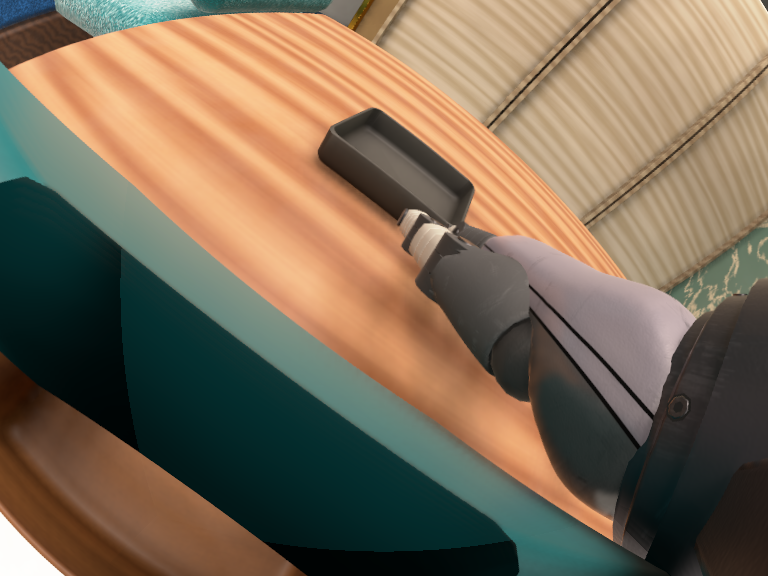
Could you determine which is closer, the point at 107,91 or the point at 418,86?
the point at 107,91

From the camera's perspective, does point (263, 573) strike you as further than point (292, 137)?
No

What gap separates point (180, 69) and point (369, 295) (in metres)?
0.25

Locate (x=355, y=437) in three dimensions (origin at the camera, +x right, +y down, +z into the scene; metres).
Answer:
(-0.005, 0.024, 0.051)

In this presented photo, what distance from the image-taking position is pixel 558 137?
900mm

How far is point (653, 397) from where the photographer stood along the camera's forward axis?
0.04 metres

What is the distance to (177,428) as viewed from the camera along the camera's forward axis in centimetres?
1.8

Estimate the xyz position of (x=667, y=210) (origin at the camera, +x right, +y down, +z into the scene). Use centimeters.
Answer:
(99.6, -27.2, 86.1)

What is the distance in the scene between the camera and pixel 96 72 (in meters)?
0.16

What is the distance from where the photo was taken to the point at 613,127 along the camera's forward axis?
2.614ft

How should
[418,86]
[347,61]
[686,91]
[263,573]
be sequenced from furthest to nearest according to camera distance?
[686,91] → [418,86] → [347,61] → [263,573]

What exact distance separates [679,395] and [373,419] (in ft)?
0.14

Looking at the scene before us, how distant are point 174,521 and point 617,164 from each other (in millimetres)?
1246

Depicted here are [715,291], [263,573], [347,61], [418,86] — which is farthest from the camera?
[715,291]

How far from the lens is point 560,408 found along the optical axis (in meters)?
0.05

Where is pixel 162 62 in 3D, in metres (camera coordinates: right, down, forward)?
(-0.193, -0.197, 0.201)

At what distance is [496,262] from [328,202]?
0.15m

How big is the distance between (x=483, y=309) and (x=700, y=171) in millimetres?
1281

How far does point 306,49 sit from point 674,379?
1.525ft

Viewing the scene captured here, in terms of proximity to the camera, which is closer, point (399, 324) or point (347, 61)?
point (399, 324)

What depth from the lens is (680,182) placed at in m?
0.78

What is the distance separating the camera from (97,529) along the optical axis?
0.211 ft

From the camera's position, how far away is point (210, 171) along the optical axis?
0.18 m
